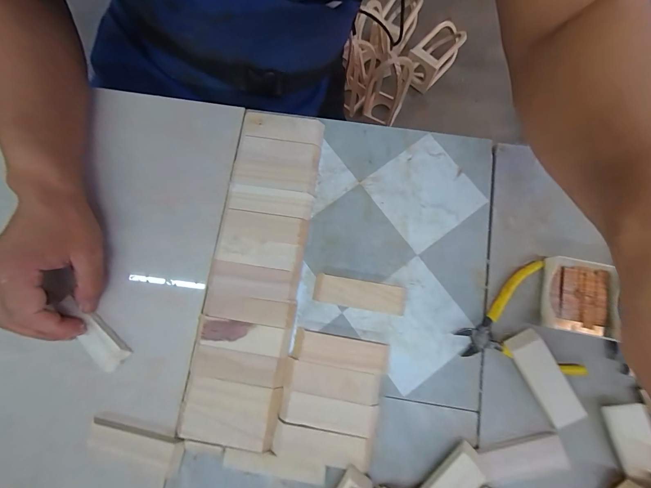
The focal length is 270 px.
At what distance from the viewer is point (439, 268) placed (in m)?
0.30

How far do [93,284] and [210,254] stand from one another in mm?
115

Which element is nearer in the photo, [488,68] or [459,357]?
[459,357]

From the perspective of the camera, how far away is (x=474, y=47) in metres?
1.18

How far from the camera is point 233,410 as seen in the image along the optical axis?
27.6 centimetres

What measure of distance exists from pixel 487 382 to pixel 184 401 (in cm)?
31.0

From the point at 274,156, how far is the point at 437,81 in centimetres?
104.6

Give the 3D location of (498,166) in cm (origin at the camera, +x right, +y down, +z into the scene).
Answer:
(20.1, -9.0, 31.8)

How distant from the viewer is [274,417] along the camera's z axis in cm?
27.7

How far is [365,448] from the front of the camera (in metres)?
0.27

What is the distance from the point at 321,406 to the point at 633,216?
0.28m

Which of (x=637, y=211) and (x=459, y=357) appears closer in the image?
(x=637, y=211)

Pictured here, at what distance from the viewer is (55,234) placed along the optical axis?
0.828ft

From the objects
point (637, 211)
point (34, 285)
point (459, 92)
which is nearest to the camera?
point (637, 211)

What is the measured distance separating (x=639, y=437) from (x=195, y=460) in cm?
42.1

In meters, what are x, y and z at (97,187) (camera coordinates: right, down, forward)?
(-0.249, -0.062, 0.299)

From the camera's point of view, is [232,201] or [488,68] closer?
[232,201]

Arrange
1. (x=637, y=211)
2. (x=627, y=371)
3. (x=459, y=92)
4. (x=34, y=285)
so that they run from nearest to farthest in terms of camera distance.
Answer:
(x=637, y=211), (x=34, y=285), (x=627, y=371), (x=459, y=92)

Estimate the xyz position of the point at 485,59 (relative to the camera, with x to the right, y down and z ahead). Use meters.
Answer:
(0.684, -0.790, 1.171)

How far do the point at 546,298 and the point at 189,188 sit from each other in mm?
414

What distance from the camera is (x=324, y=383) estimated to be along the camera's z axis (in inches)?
10.85

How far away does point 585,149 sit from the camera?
19.8cm

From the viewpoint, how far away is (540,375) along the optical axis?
26.5 cm
